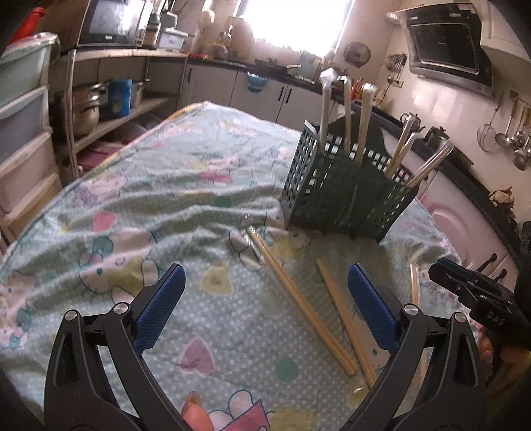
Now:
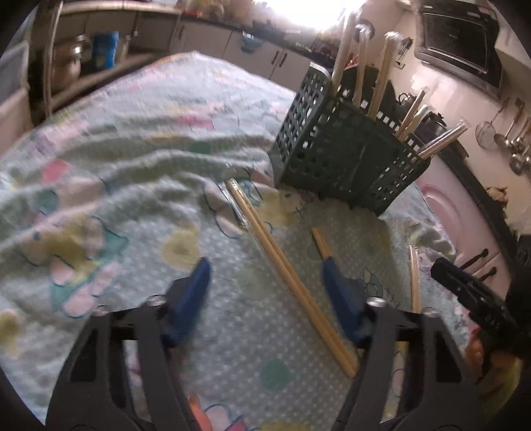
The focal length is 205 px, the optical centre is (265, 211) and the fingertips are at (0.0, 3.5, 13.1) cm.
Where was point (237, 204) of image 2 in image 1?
[255, 245]
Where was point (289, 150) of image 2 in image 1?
[293, 198]
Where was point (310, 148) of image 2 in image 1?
[310, 195]
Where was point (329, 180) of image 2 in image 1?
[329, 219]
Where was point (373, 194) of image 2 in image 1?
[371, 225]
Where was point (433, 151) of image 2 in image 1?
[420, 177]
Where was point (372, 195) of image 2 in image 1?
[370, 226]
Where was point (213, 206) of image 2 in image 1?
[238, 248]
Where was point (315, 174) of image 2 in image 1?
[317, 215]
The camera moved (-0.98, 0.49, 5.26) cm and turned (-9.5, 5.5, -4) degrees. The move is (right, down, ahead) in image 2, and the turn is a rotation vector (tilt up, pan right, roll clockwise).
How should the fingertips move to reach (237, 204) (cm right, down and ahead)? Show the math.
Same point in image 1: (255, 245)
Lens distortion: small
Corrected for the turn = (255, 245) rotated by (9.5, -5.5, 4) degrees = (234, 209)
Disparity in y = 209 - 204 = 5 px, too small to triangulate
Depth ≈ 16.8 cm
Right of the camera = (x - centre x) · depth / focal length = (237 - 265) · 16.8 / 205 = -2.3 cm
Down from the camera = (y - centre y) · depth / focal length = (204 - 211) · 16.8 / 205 = -0.6 cm
From the fingertips = (right, down, depth) - fingertips = (-2.3, -0.6, 16.8) - (0.0, 3.5, 13.1) = (-2.3, -4.1, 3.7) cm
Is that point where the fingertips would close? no
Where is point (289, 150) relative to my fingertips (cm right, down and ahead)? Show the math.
Same point in image 1: (293, 198)
Lens distortion: too large to triangulate
Depth ≈ 19.7 cm
Right of the camera ≈ 2.4 cm
Down from the camera ≈ -6.1 cm
From the fingertips = (right, down, depth) - fingertips = (2.4, -6.1, 19.7) - (0.0, 3.5, 13.1) = (2.4, -9.6, 6.6) cm
Is that point where the fingertips would close? no
